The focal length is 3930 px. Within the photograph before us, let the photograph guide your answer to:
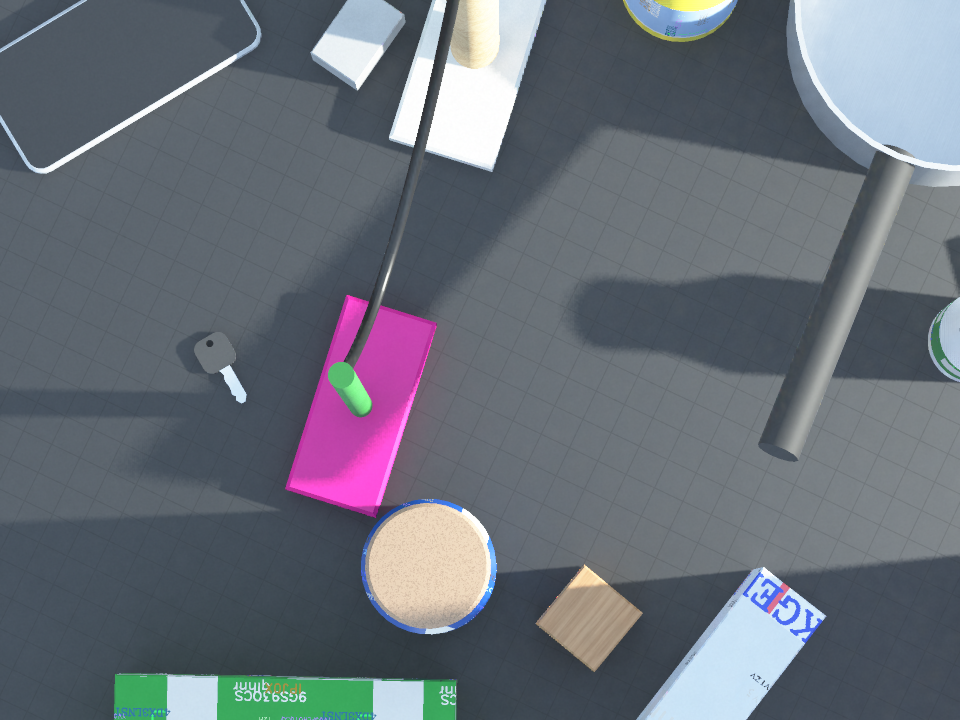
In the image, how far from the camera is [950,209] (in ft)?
6.947

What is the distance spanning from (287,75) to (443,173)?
0.328ft

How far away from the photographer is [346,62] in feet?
6.875

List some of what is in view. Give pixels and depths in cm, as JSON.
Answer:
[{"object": "block", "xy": [358, 39], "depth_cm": 209.6}, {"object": "jar", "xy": [428, 566], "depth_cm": 200.2}]

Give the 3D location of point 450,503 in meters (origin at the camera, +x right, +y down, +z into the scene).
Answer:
(-0.015, 0.074, 2.023)

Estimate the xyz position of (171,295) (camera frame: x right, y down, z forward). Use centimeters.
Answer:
(-16.6, -3.5, 211.7)

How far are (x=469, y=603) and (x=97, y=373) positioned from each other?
0.848 ft

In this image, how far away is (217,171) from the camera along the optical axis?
2121mm

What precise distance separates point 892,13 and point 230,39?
14.08 inches

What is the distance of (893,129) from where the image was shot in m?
2.117

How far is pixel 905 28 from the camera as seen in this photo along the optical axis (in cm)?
212.0

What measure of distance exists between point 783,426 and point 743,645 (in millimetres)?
118

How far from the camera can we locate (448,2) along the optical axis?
180.3cm

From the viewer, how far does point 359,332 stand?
1911 mm

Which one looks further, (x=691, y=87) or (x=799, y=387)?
(x=691, y=87)

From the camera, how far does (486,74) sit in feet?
6.919
